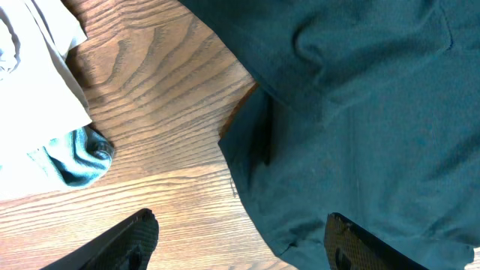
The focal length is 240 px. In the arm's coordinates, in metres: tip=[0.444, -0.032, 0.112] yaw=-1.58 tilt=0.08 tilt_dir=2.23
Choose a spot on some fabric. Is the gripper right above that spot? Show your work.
Fabric: pixel (350, 141)
Spot straight below the gripper: (249, 107)
Gap right in the image ~ 0.086 m
Gap up in the image ~ -0.028 m
Image right, in the arm's axes = (cos(yaw), sin(yaw)) = (cos(-1.58), sin(-1.58)) = (-0.009, -1.000)
Image up, in the arm's axes = (-sin(yaw), cos(yaw)) = (1.000, -0.009)
Move = gap right * image right + gap up * image up = 0.086 * (-0.009, -1.000) + (-0.028) * (1.000, -0.009) = (-0.029, -0.086) m
Target = tip + move = (0.444, -0.032) + (-0.029, -0.086) = (0.415, -0.118) m
Length of the move = sqrt((-0.029)**2 + (-0.086)**2) = 0.091 m
Lined up (within 0.02 m)? 0.091 >= 0.02, so no
